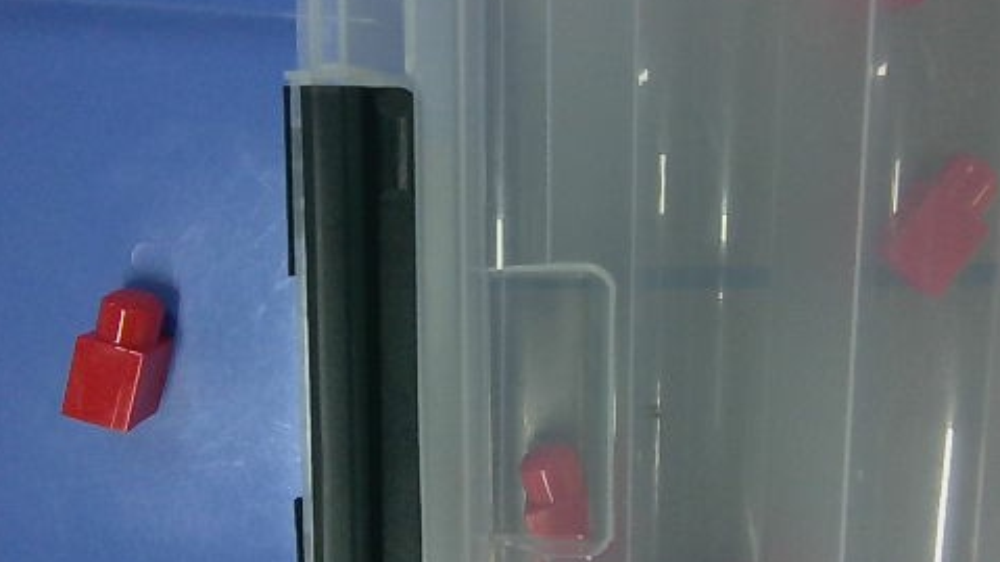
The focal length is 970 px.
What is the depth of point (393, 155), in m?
0.263
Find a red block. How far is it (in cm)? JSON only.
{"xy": [120, 360], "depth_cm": 41.7}
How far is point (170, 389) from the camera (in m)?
0.446
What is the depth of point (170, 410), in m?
0.447
